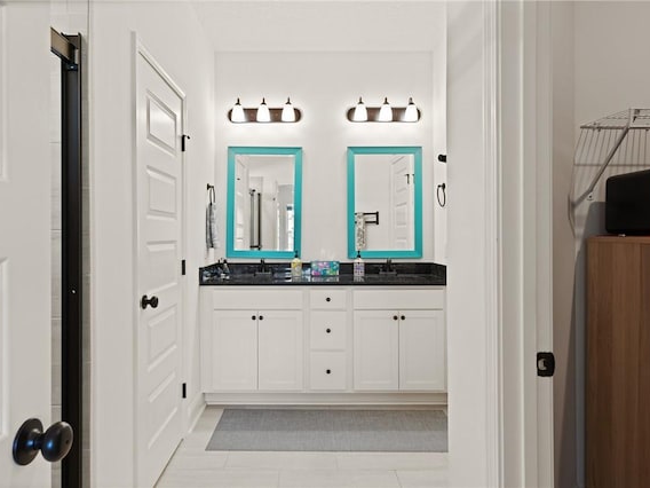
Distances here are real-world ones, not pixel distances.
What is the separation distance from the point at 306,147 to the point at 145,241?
7.02 feet

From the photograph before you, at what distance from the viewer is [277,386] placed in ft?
12.0

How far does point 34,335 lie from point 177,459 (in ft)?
7.76

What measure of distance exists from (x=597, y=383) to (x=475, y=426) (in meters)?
0.50

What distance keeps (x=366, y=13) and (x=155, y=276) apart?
2232 millimetres

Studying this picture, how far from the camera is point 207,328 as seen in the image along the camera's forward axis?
12.0 feet

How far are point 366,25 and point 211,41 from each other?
120 centimetres

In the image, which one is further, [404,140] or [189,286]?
[404,140]

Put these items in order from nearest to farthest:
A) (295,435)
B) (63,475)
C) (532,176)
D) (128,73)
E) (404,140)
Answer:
(532,176)
(63,475)
(128,73)
(295,435)
(404,140)

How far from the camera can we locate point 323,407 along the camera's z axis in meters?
3.76

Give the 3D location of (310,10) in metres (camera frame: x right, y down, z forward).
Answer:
(-0.09, -1.54, 3.42)

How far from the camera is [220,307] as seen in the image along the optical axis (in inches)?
145

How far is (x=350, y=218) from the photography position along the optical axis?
165 inches

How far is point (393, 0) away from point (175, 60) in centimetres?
141

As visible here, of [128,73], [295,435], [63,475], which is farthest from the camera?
[295,435]

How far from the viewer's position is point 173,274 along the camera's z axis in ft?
9.44

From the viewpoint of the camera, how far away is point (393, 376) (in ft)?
12.0

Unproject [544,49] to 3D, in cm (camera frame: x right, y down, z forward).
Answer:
(49, -43, 114)

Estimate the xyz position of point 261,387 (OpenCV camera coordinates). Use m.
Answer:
(-0.45, 1.02, 3.67)

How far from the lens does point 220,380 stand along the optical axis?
367cm

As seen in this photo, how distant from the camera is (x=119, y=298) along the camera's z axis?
2.03 metres

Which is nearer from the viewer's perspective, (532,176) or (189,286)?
(532,176)

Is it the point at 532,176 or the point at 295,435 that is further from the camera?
the point at 295,435
